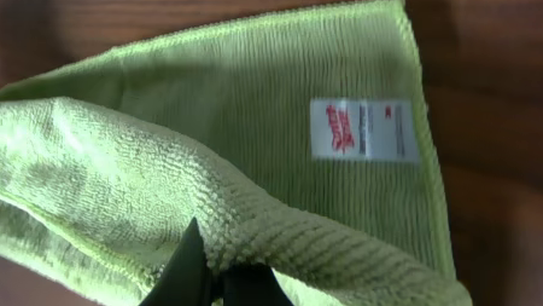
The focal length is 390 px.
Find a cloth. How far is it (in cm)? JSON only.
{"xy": [97, 186], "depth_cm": 17.8}
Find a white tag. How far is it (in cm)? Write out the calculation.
Position in the image: (362, 130)
Endpoints: (310, 131), (414, 131)
Span in the image = 414 - 310 = 104 px
Physical span: about 3.6 cm
Distance = focal length * physical span / span in the image = 390 * 3.6 / 104 = 13.5 cm
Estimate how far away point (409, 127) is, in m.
0.134
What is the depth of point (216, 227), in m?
0.080
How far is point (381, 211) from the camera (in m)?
0.133
